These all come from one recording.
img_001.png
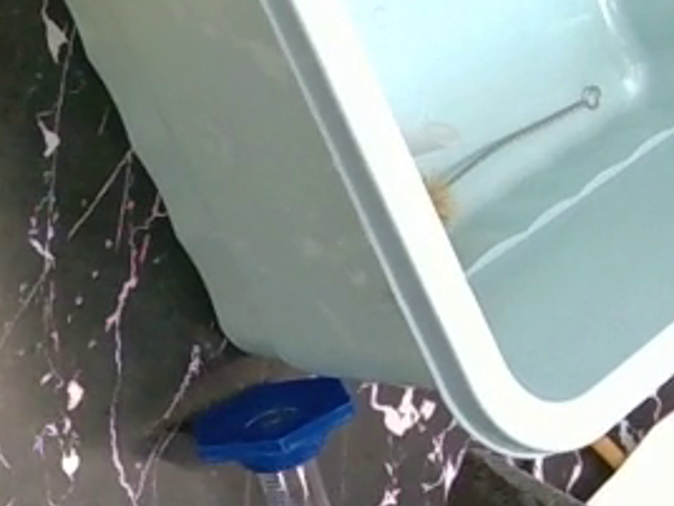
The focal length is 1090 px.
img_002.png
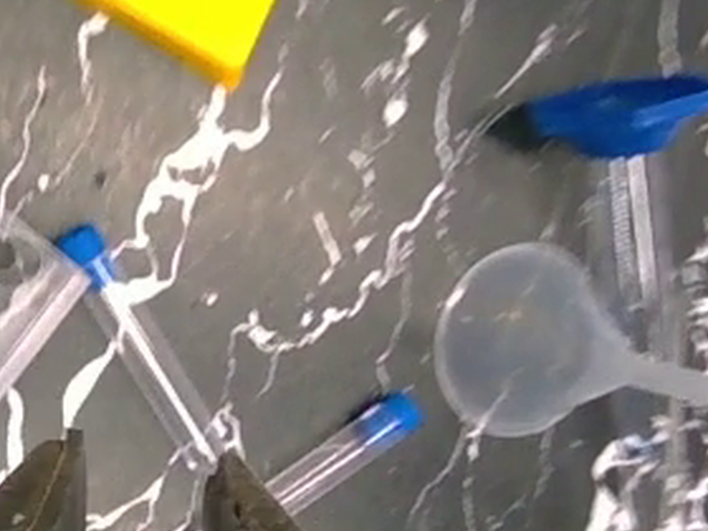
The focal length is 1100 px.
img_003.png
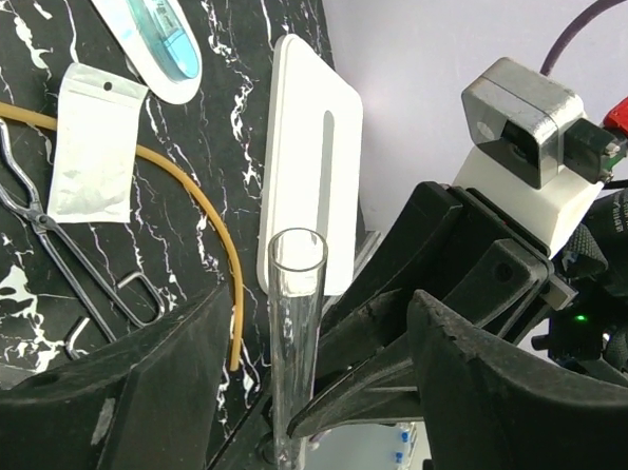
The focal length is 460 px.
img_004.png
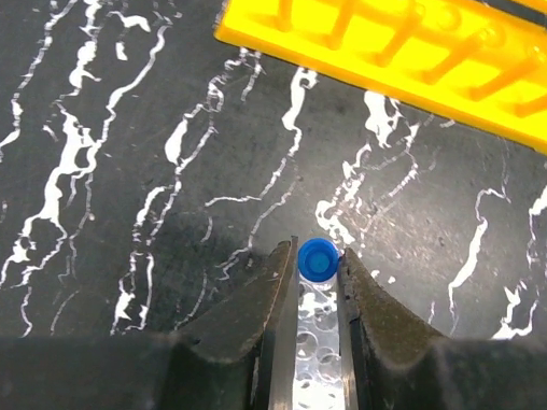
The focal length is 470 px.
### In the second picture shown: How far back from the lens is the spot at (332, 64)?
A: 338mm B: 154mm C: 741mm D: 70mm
A

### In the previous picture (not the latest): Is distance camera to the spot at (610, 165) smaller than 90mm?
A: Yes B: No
B

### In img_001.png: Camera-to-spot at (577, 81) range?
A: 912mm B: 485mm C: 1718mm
B

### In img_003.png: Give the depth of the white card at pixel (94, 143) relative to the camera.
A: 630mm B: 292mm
B

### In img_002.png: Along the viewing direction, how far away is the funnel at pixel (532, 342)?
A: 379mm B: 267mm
A

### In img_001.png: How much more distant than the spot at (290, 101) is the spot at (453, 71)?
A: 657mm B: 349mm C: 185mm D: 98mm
C

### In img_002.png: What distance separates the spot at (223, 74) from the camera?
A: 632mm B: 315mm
B

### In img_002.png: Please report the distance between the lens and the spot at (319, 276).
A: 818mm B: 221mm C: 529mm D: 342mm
D

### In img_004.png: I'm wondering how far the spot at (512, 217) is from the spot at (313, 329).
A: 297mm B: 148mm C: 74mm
B

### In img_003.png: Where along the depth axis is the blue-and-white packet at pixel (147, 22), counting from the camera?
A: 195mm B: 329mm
B

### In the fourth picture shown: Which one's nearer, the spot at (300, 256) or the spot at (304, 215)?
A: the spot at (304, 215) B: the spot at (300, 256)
B

